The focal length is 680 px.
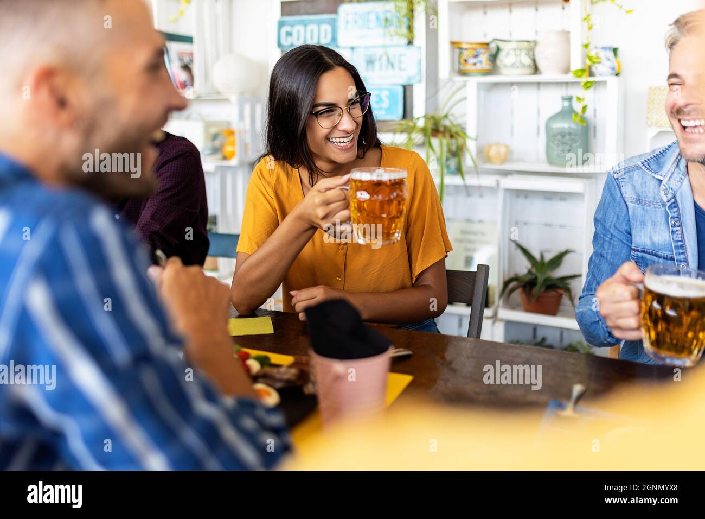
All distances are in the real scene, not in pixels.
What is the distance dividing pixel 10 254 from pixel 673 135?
3.33 meters

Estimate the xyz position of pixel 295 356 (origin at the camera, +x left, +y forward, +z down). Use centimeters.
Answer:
(13, 153, 22)

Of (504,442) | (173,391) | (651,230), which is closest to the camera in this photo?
(173,391)

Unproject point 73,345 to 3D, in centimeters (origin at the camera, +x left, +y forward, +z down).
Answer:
(27, 67, 8)

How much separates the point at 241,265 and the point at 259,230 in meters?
0.17

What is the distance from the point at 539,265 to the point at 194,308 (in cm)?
283

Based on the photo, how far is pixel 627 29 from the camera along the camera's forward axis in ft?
11.3

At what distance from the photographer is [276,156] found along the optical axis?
7.53 ft

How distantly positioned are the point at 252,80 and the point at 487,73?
58.0 inches

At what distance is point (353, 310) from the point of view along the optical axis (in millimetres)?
1109

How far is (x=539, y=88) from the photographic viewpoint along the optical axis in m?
3.68

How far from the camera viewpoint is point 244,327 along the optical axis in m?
1.78

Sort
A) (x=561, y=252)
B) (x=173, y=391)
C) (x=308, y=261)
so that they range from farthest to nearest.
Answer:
1. (x=561, y=252)
2. (x=308, y=261)
3. (x=173, y=391)

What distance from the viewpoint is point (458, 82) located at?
380 cm

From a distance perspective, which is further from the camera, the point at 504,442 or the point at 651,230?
the point at 651,230

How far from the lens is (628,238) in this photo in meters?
1.92

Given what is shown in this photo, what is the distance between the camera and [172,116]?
14.3ft

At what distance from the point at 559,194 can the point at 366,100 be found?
6.41 ft

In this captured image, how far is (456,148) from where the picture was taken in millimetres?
3631

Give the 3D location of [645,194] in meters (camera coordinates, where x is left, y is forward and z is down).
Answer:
(-0.82, 1.90, -0.18)

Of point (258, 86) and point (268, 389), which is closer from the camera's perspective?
point (268, 389)

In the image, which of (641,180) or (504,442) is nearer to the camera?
(504,442)

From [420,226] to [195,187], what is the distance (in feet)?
2.83
